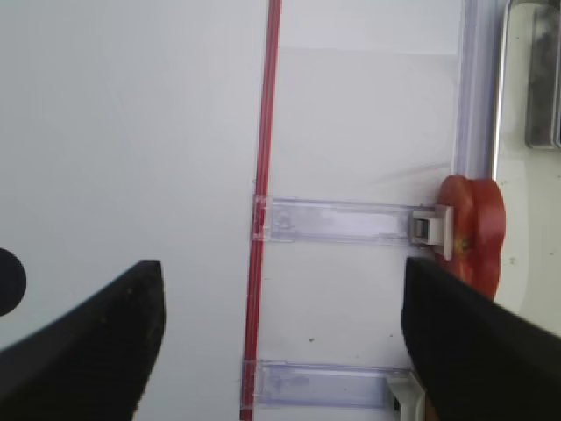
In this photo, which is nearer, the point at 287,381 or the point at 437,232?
the point at 437,232

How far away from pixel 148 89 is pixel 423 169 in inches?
9.46

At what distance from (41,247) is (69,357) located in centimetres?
33.7

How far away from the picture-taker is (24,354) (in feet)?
0.236

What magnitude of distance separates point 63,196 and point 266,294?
0.189 m

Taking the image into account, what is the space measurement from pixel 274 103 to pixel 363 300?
182 mm

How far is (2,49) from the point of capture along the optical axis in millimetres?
362

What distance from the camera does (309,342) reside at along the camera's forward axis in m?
0.364

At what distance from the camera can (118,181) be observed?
36.3cm

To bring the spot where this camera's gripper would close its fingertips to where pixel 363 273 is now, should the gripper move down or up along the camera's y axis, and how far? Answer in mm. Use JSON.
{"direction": "down", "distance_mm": 42}

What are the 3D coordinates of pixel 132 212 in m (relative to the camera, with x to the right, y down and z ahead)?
(-0.125, 0.019, 0.363)

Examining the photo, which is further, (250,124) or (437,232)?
(250,124)

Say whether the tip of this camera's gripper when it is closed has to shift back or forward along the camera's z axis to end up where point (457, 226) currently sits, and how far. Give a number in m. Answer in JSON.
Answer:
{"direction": "forward", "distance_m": 0.183}

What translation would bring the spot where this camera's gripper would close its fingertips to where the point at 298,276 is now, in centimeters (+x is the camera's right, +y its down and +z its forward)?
(1.3, 4.6, 24.2)

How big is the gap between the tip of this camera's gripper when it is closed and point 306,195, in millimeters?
243

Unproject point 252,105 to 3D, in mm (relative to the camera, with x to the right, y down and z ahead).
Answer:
(-25, -71, 361)

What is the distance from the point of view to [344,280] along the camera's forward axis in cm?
36.3

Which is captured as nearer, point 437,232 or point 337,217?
point 437,232

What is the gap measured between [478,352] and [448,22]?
13.44 inches

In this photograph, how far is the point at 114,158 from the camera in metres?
0.362

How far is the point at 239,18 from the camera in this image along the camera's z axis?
36.0cm

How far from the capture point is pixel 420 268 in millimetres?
107

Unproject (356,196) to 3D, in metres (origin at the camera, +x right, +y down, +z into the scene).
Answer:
(0.063, 0.006, 0.362)

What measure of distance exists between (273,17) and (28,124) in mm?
224

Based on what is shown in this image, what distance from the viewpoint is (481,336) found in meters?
0.079
